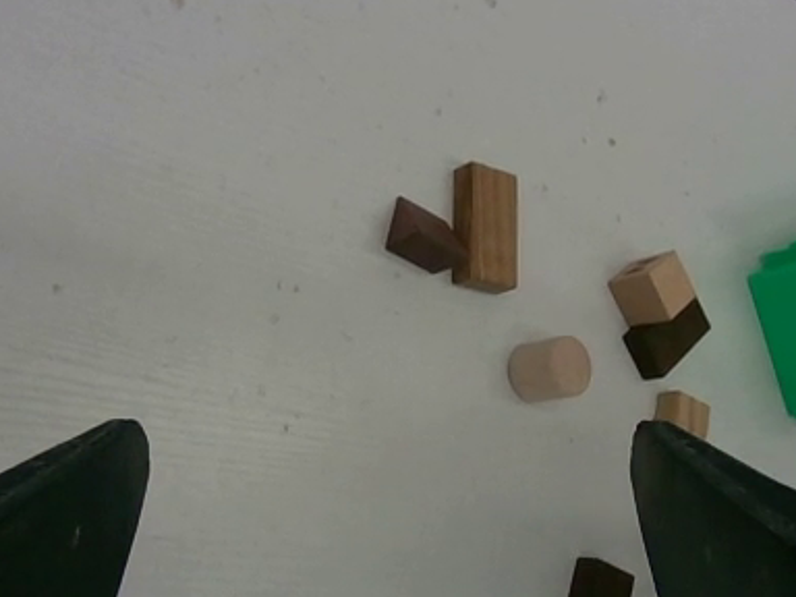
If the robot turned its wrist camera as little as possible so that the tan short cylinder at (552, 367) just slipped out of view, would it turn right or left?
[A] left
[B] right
A
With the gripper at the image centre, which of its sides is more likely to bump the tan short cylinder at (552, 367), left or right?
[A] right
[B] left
A
